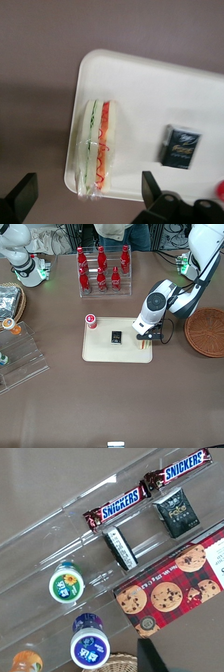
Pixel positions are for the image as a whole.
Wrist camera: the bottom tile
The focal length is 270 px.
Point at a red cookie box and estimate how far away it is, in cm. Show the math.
Position in the image: (196, 572)
Edges: (180, 547), (211, 598)
Size in pixels = sqrt((211 - 180)^2 + (598 - 547)^2) = 60 px
True size: about 8.8 cm
Distance from the camera = focal length * true size / size in pixels = 270 * 8.8 / 60 = 39.6 cm
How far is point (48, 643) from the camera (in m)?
0.525
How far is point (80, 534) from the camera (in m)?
0.577
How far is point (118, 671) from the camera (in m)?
0.612
